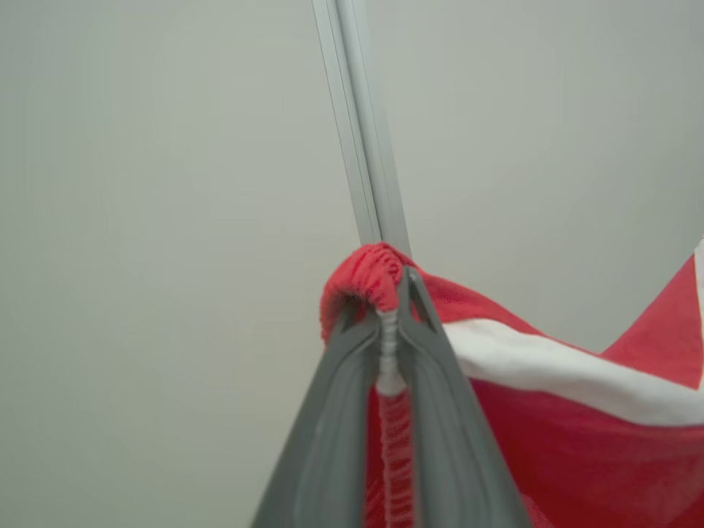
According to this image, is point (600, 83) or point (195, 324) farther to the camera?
point (600, 83)

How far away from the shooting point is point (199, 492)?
0.381 metres

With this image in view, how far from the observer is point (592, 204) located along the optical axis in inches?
21.51

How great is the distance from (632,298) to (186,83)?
2.443ft

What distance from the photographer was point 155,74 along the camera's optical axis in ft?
1.236

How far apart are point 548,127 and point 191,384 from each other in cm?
58.2

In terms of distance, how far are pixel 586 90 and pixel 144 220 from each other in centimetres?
63.9

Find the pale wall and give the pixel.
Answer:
(111, 220)

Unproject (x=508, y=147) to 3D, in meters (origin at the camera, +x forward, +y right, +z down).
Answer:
(0.492, 0.227, -0.169)

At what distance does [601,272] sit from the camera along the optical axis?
0.557m

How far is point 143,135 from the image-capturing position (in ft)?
1.210

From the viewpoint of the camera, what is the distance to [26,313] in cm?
33.7

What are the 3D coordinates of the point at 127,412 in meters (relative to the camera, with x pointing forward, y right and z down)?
(0.361, -0.209, 0.139)

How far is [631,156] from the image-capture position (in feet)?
1.819

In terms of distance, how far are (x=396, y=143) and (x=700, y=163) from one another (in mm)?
648

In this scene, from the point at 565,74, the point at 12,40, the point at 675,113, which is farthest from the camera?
the point at 675,113

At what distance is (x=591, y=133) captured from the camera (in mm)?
535

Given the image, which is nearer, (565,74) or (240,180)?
(240,180)

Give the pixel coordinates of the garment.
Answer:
[610, 468]
